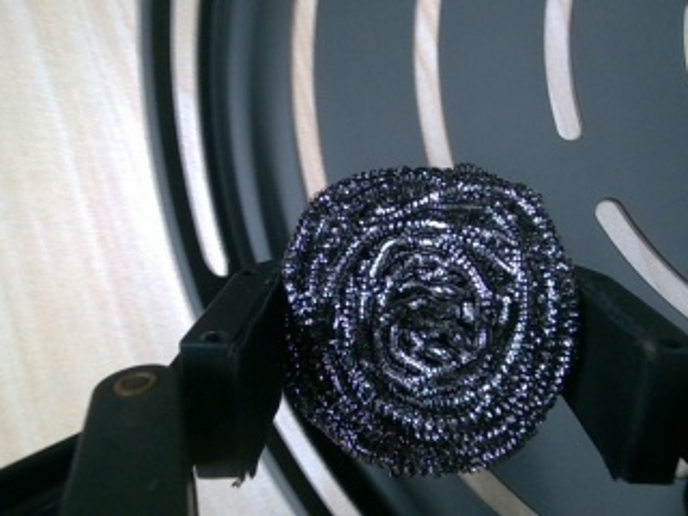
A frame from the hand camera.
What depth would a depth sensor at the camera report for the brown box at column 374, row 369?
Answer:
Can't see any brown box
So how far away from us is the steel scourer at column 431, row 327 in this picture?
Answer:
66 mm
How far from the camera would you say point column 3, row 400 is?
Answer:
169 mm
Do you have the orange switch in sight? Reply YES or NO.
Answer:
NO
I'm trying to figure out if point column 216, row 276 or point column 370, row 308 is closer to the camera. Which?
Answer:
Point column 370, row 308
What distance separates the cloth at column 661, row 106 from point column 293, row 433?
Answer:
Cloth not visible
